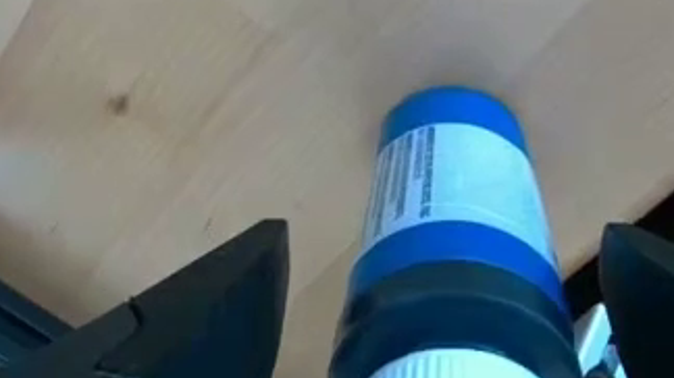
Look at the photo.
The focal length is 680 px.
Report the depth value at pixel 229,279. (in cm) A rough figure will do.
8 cm
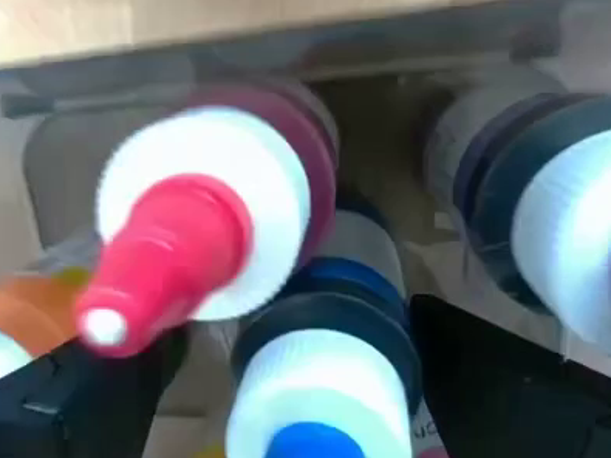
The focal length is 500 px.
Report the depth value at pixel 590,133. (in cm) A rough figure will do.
7 cm
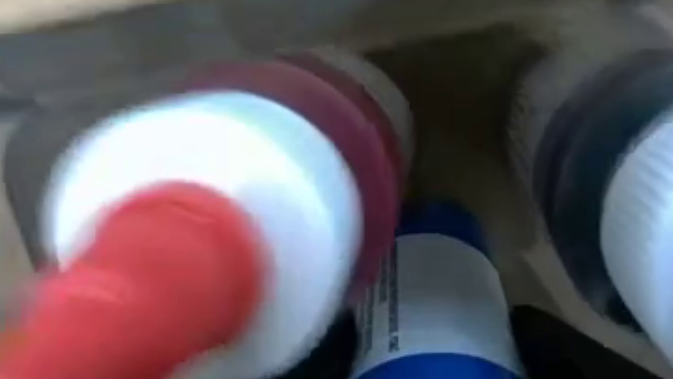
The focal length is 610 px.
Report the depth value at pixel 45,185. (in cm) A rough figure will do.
16 cm
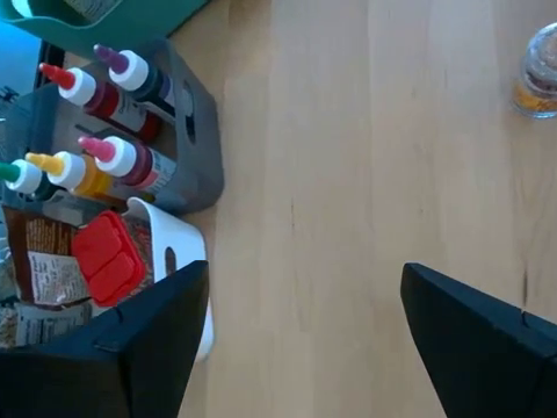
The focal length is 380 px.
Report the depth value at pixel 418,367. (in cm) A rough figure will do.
26 cm
